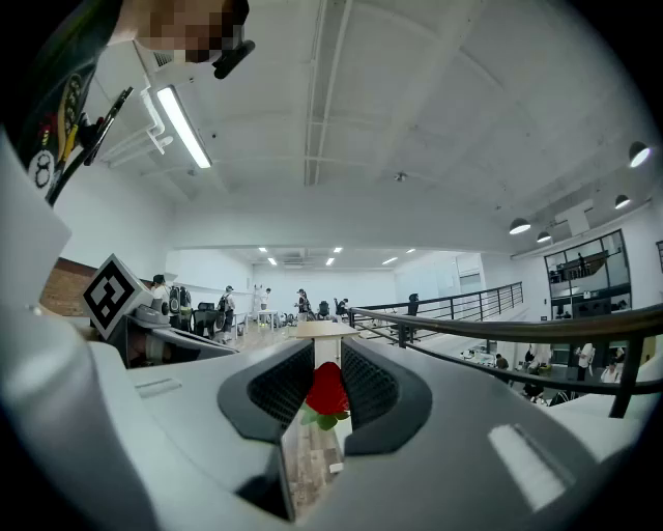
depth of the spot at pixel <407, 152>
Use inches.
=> Close to 90.4 inches.
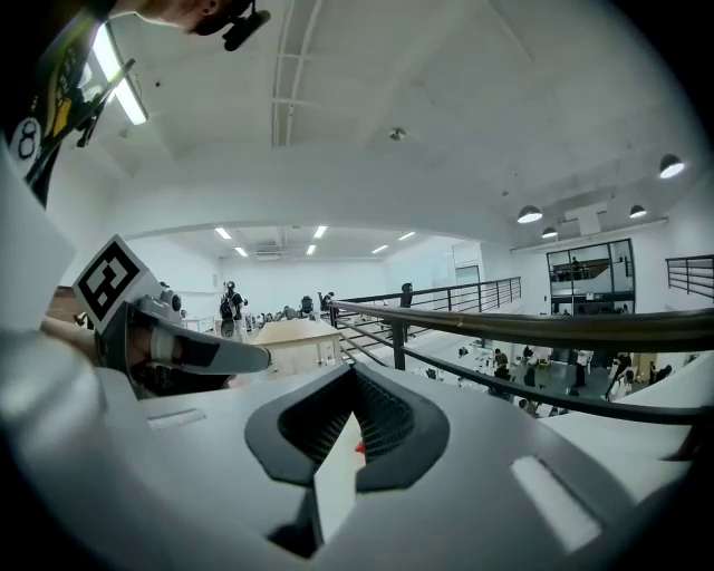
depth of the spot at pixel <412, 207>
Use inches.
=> Close to 116.2 inches.
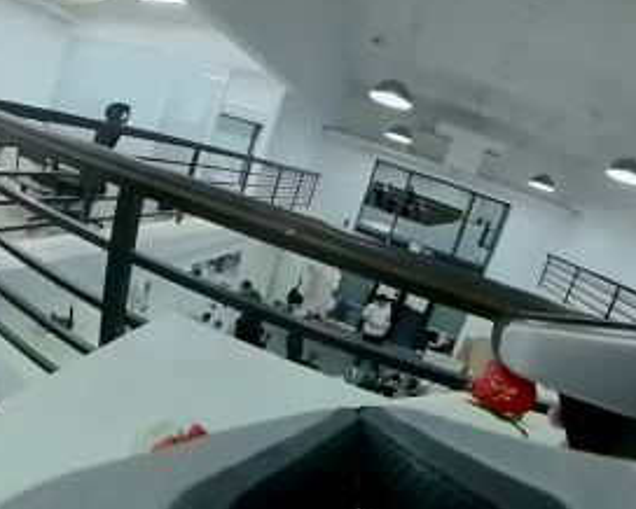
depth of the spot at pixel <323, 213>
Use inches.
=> Close to 338.8 inches.
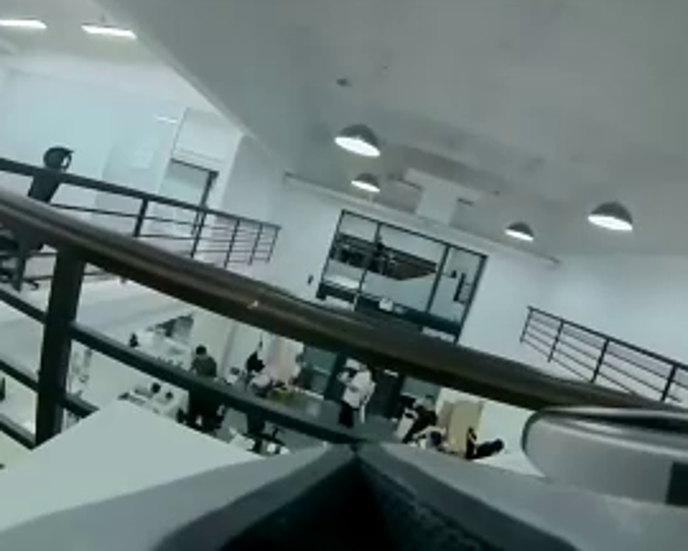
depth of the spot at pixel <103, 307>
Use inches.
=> Close to 120.1 inches.
